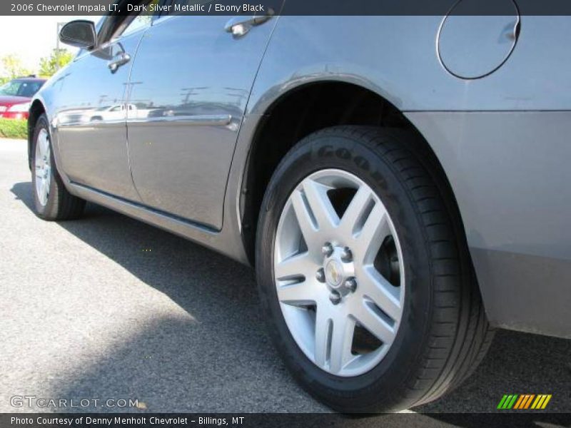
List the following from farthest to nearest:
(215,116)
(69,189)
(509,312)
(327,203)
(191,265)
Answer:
(69,189)
(191,265)
(215,116)
(327,203)
(509,312)

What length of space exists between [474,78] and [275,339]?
107cm

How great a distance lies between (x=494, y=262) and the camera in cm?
145

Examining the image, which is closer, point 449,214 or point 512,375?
point 449,214

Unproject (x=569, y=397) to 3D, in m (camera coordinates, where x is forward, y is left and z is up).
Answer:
(2.02, -0.91, -0.59)

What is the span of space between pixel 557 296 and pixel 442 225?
0.32m

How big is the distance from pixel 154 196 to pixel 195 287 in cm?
51

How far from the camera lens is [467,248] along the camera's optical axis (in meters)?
1.56

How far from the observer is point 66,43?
3855 millimetres

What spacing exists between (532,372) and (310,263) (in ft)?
2.99

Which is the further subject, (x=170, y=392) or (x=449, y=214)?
(x=170, y=392)

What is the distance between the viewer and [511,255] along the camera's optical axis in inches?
55.7

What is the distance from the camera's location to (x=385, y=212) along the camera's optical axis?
169 centimetres

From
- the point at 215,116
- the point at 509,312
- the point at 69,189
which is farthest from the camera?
the point at 69,189

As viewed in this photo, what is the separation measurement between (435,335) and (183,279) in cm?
185

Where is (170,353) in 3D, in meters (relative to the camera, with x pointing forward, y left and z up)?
(2.28, 0.42, -0.50)

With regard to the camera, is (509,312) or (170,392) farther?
(170,392)

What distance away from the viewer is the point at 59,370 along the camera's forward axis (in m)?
2.14

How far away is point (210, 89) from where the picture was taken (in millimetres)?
2344

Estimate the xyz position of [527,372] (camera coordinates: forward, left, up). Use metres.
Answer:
(2.20, -0.85, -0.55)

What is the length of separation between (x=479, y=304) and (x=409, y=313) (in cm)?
18

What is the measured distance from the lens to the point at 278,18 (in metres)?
2.08

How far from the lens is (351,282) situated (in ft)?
5.98
